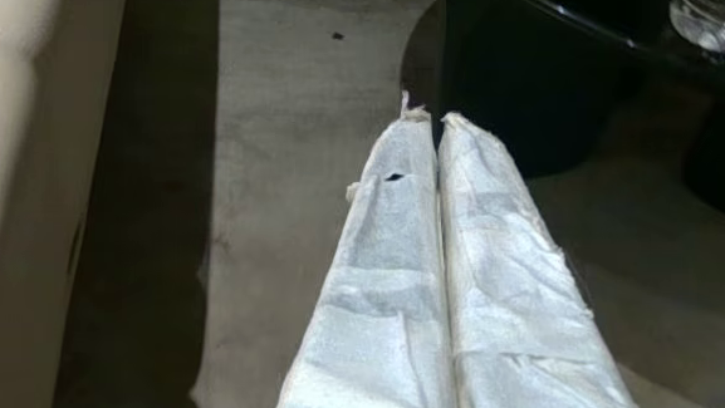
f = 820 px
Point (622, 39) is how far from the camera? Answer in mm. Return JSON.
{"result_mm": 587}
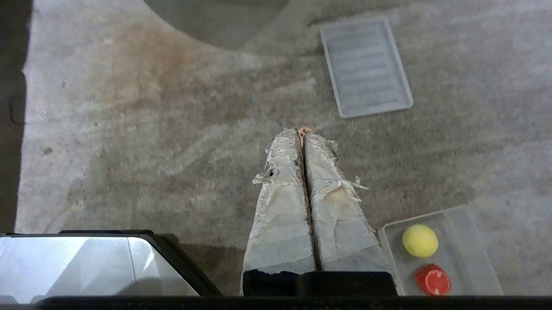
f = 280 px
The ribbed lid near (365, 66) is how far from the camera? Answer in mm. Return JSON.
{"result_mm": 710}
